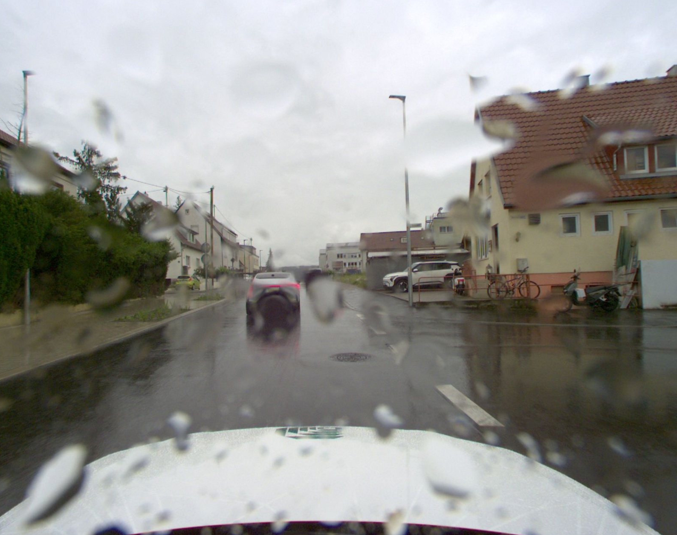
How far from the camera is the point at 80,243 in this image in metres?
13.8

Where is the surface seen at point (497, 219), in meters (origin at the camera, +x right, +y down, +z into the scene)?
(6.63, -2.02, 18.32)

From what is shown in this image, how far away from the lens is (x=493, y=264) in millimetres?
19174

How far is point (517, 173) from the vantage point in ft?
56.4

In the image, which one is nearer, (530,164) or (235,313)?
(235,313)

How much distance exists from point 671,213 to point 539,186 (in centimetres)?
438

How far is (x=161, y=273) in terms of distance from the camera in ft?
79.6

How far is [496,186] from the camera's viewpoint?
1839cm

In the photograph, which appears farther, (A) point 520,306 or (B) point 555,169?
(B) point 555,169

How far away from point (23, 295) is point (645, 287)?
20.2 metres

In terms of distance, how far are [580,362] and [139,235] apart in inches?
842

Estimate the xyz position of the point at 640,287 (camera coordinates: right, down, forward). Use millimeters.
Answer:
(9927, 661, 14746)

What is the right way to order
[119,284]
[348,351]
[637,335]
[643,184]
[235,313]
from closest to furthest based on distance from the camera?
[348,351]
[235,313]
[637,335]
[643,184]
[119,284]

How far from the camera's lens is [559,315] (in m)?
13.2

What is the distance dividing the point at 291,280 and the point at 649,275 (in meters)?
11.8

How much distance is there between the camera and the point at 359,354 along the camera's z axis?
7.37 meters

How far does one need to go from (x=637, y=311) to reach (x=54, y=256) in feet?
64.5

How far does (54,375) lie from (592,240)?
19489mm

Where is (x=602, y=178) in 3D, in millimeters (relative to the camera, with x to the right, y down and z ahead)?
(9647, -3246, 16334)

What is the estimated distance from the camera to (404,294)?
19.3 meters

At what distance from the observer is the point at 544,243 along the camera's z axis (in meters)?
16.2

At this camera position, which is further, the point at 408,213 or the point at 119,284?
the point at 119,284

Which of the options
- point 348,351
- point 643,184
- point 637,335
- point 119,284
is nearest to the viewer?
point 348,351
